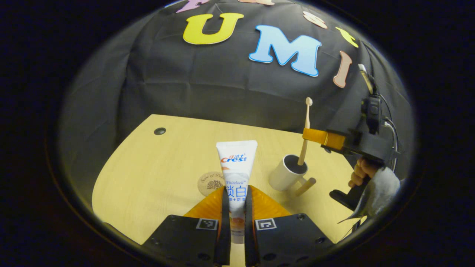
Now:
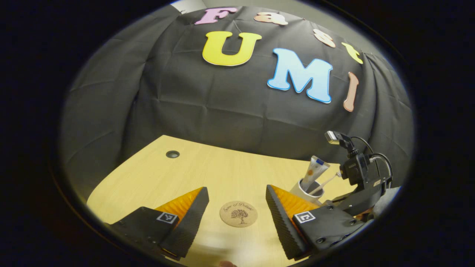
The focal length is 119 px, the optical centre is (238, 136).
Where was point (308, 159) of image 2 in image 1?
[294, 131]
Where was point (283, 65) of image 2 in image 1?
[266, 39]
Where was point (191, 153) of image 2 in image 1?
[177, 128]
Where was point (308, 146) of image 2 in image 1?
[294, 117]
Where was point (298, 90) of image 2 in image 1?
[282, 63]
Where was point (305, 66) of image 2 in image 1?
[290, 41]
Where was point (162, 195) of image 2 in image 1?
[150, 171]
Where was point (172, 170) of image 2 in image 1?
[160, 146]
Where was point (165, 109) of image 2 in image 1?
[152, 90]
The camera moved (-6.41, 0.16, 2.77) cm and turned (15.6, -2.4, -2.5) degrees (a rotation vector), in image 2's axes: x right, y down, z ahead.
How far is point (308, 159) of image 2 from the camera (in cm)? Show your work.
Same point in image 1: (294, 131)
Lens distortion: too large to triangulate
Depth by eye ~ 72.1 cm
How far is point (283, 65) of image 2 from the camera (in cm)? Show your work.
Same point in image 1: (266, 39)
Lens distortion: too large to triangulate
Depth by eye ~ 54.8 cm
